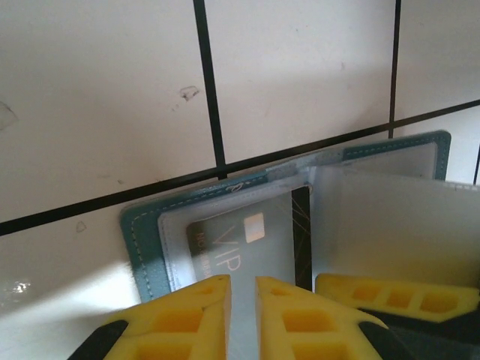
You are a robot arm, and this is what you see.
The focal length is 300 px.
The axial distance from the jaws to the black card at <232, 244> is 2.8 cm.
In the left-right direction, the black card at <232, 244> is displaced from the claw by 0.4 cm left.
